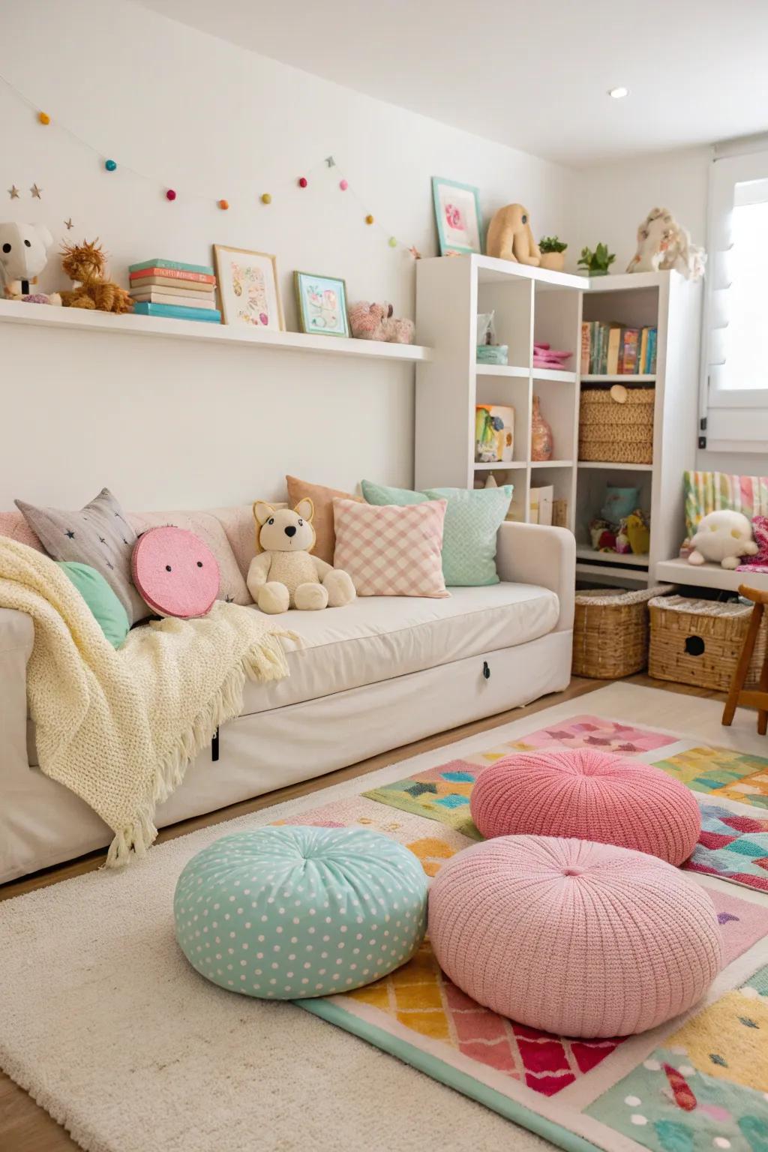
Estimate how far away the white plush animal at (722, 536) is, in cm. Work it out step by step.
Edges: (688, 547), (757, 547)
Real size ~ 29.8 cm
Size in the image = 757 - 688 = 69 px
Focal length ~ 1010 px
Depth = focal length * real size / size in the image = 1010 * 29.8 / 69 = 436.2 cm
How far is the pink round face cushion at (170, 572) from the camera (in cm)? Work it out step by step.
Edges: (175, 526), (175, 618)
Real size ~ 26.8 cm
Size in the image = 618 - 526 = 92 px
Depth = focal length * real size / size in the image = 1010 * 26.8 / 92 = 294.2 cm
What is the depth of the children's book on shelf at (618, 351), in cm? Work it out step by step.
Edges: (581, 348), (657, 348)
Real size ~ 35.7 cm
Size in the image = 657 - 581 = 76 px
Depth = focal length * real size / size in the image = 1010 * 35.7 / 76 = 474.4 cm
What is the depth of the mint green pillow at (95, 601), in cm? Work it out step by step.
Edges: (64, 561), (120, 647)
Real size ~ 26.3 cm
Size in the image = sqrt((120 - 64)**2 + (647 - 561)**2) = 103 px
Depth = focal length * real size / size in the image = 1010 * 26.3 / 103 = 257.9 cm
